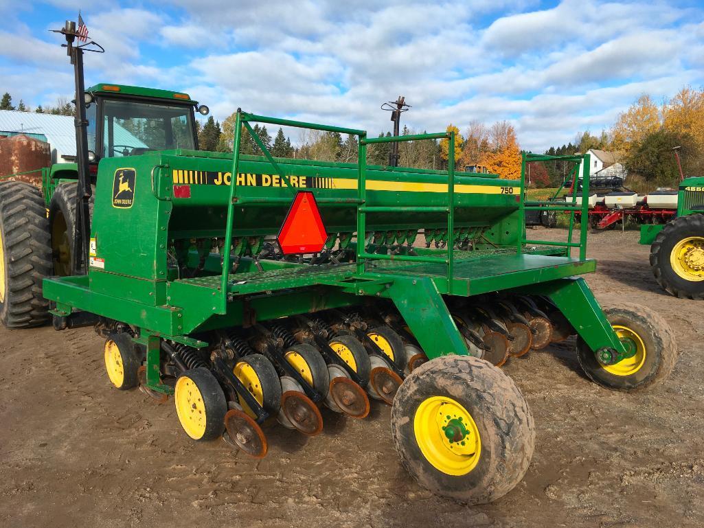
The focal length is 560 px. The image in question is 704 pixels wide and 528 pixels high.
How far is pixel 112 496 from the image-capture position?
2.75m

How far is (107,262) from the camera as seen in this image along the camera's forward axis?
11.6 feet

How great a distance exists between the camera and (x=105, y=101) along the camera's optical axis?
5.37 m

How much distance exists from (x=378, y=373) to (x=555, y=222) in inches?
770

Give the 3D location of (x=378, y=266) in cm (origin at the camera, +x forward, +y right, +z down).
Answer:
(388, 19, 1)

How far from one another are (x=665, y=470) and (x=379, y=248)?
2.60m

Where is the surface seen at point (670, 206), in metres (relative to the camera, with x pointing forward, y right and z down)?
(16.41, 9.37, -1.70)

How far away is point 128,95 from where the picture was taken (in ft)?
18.0

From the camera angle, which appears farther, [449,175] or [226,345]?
[226,345]

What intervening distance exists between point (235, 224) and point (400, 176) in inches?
55.2

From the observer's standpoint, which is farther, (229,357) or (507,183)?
(507,183)

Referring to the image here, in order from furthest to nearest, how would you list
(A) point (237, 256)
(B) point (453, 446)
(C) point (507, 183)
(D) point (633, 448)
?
(C) point (507, 183) > (A) point (237, 256) > (D) point (633, 448) > (B) point (453, 446)

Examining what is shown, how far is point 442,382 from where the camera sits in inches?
103

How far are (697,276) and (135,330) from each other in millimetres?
7776

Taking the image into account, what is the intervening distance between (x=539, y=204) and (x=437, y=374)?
3.11m

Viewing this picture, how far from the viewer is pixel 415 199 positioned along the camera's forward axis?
4531mm

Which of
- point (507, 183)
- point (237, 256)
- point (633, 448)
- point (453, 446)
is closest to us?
point (453, 446)

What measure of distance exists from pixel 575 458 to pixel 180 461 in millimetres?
2204

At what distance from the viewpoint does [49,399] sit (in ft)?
13.3

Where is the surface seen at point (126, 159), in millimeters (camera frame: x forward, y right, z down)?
(3395, -1373, -636)

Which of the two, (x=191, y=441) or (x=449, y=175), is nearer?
(x=449, y=175)

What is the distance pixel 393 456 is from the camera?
10.3 ft

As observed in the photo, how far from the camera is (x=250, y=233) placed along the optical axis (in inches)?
153
